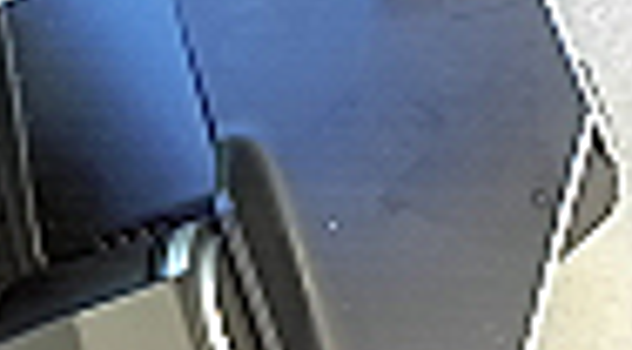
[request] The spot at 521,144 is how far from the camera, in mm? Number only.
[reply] 378
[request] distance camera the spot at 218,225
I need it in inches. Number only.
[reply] 13.5
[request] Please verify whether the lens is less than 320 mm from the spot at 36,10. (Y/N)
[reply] N
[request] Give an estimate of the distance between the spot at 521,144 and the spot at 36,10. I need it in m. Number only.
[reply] 0.395
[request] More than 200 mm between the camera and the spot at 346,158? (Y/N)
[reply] Y
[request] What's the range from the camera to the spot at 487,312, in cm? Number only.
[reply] 37.4
